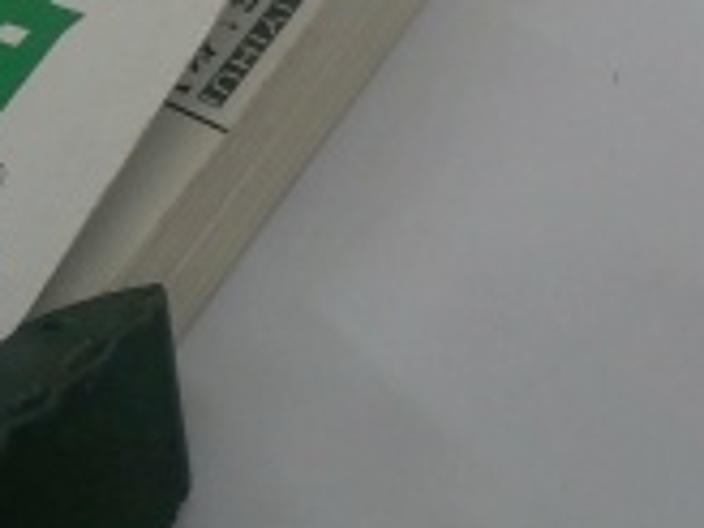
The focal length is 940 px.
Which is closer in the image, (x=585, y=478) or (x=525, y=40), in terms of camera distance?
(x=585, y=478)

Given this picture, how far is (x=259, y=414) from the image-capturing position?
0.339ft

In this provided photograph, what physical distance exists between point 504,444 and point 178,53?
5.2 centimetres

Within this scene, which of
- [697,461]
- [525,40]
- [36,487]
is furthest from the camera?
[525,40]

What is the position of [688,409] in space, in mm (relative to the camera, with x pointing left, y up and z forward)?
(-36, -16, 96)

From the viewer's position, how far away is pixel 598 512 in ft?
0.304

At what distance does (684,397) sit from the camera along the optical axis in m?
0.096

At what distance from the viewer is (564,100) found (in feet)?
0.377

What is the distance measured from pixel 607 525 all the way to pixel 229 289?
0.049m

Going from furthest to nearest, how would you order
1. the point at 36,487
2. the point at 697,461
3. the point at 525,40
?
the point at 525,40
the point at 697,461
the point at 36,487

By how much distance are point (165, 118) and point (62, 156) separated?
0.036ft

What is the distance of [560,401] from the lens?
3.88 inches

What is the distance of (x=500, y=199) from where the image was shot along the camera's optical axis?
0.362 ft

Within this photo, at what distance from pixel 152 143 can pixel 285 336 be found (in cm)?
2.5

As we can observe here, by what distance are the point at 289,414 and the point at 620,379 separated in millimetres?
36

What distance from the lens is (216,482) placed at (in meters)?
0.101

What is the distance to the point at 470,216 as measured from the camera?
0.110 m

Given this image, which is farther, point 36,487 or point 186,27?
point 186,27

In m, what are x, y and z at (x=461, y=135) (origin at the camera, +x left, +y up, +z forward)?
(-0.014, 0.016, 0.115)

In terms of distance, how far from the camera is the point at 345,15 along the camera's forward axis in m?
0.111

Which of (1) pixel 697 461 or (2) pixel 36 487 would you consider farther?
(1) pixel 697 461

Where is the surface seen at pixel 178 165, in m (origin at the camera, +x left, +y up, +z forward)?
(0.017, 0.010, 0.100)

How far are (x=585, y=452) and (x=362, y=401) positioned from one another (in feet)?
0.080
